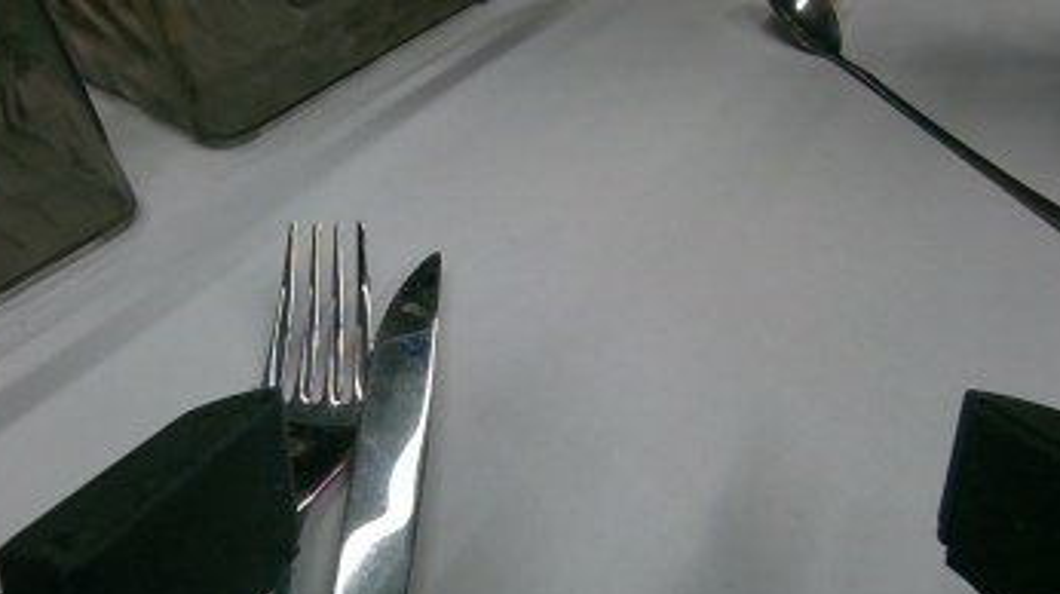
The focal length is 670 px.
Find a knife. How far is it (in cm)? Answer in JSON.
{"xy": [375, 552], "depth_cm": 12.4}
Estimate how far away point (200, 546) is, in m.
0.066
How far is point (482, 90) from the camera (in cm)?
23.4
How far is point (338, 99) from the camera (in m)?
0.221
